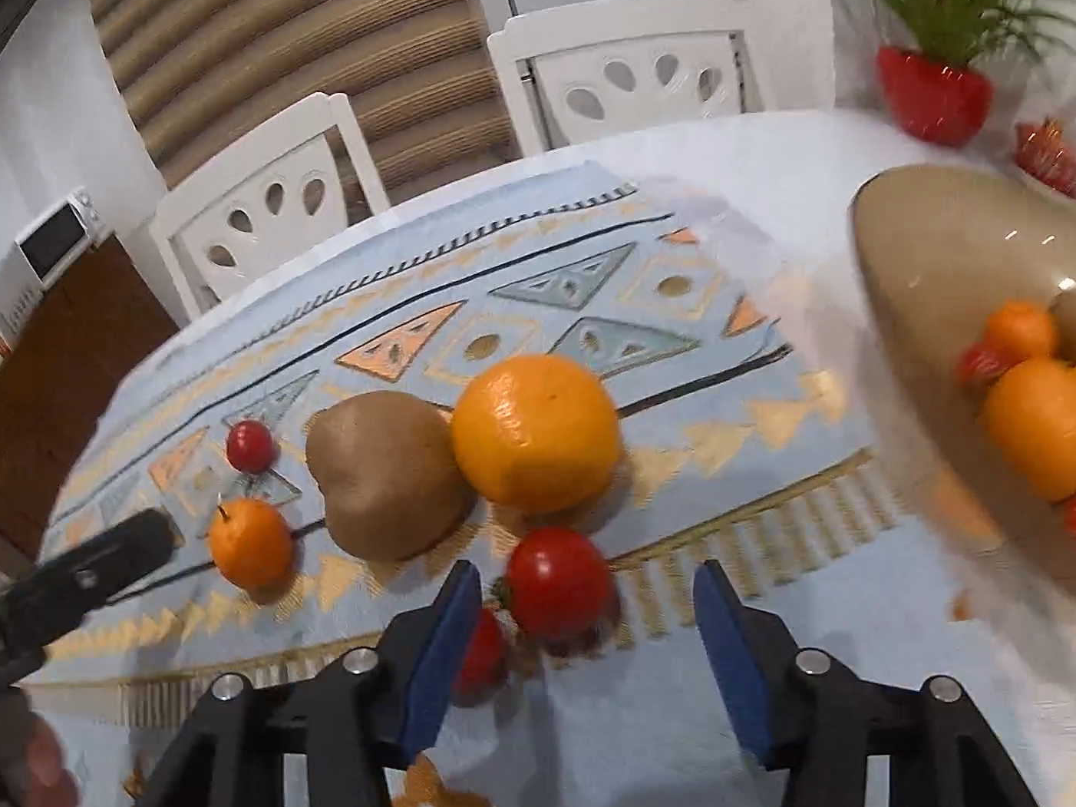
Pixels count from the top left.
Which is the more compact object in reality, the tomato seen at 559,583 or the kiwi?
the tomato

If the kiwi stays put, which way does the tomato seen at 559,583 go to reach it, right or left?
left

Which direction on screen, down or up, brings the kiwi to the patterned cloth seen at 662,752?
down

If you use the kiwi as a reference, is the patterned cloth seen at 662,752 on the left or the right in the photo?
right

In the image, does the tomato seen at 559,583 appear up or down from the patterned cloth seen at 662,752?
up

